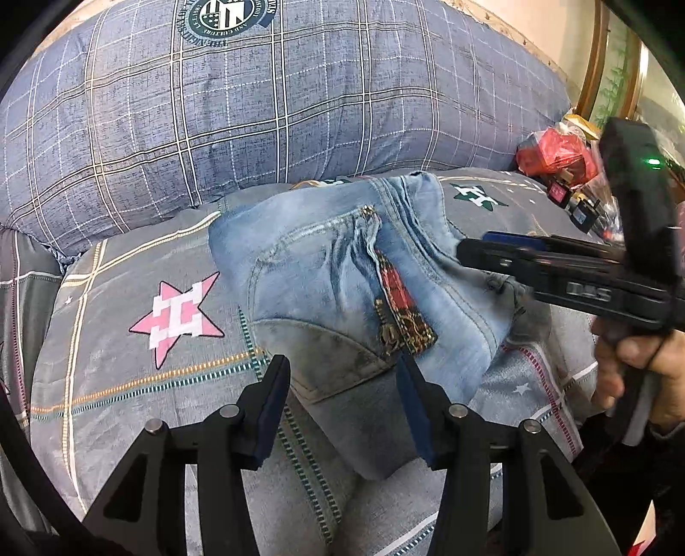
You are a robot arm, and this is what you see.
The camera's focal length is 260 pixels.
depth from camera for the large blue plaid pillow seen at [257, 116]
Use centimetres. Approximately 32 centimetres.
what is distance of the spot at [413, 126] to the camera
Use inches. 16 inches, roughly.
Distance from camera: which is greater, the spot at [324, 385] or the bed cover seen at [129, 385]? The bed cover seen at [129, 385] is farther.
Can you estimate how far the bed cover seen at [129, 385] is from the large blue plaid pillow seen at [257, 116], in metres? The distance is about 0.38 metres.
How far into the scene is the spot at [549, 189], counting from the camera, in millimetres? The spot at [549, 189] sits about 471 millimetres away.
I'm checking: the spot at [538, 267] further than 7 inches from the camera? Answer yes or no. No.
